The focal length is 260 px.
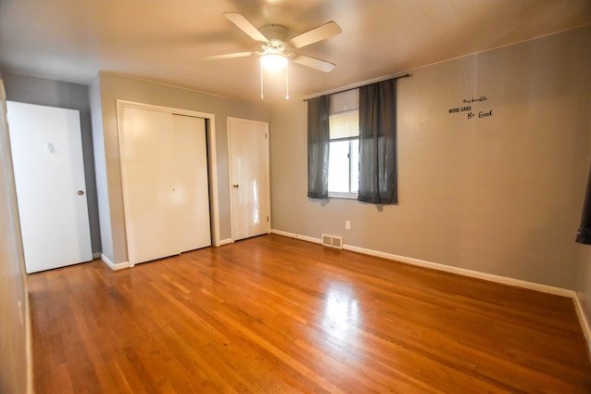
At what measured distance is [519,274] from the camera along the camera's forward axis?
2.63 meters

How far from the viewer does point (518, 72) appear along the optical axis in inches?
99.1

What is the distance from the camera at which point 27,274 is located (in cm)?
307

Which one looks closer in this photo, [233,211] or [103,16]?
[103,16]

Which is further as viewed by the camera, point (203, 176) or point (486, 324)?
point (203, 176)

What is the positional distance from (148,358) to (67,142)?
3123mm

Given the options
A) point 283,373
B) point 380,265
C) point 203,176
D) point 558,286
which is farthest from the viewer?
point 203,176

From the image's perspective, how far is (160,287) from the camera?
2.76 metres

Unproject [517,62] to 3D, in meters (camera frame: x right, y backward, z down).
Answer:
(2.15, -2.51, -1.30)

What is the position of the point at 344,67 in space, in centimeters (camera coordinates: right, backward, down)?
(57, -303, -152)

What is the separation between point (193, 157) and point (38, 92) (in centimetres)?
191

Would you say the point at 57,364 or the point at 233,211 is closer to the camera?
the point at 57,364

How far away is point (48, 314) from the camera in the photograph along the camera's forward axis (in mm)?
2269

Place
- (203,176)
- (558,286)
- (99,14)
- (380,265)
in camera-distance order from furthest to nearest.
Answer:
1. (203,176)
2. (380,265)
3. (558,286)
4. (99,14)

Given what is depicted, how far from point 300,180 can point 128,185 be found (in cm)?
255

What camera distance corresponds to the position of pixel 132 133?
10.9 ft

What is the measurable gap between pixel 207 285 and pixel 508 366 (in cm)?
258

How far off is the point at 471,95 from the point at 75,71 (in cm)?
451

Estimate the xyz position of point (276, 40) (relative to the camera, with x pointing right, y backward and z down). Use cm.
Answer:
(-16, -217, -131)

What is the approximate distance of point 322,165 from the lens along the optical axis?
408 cm

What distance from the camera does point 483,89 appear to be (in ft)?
8.88

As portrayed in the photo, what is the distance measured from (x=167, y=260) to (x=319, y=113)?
3.09 metres

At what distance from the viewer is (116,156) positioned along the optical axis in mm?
3221
